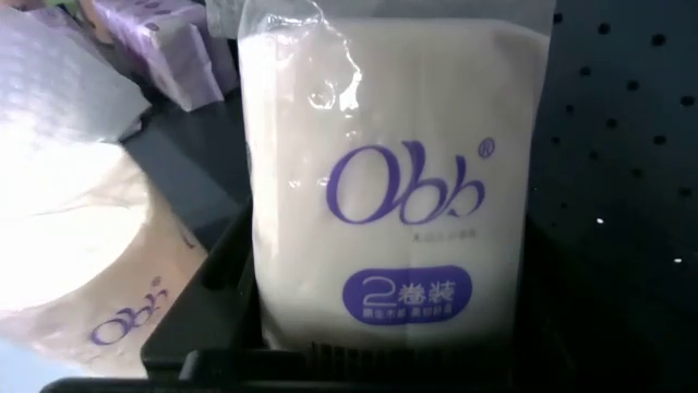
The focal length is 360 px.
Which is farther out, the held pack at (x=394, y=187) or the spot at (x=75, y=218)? spot at (x=75, y=218)
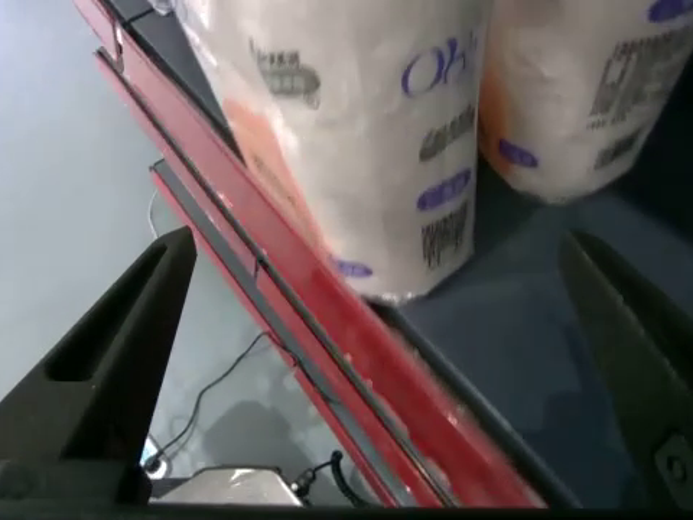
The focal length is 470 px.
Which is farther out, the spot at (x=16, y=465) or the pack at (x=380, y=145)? pack at (x=380, y=145)
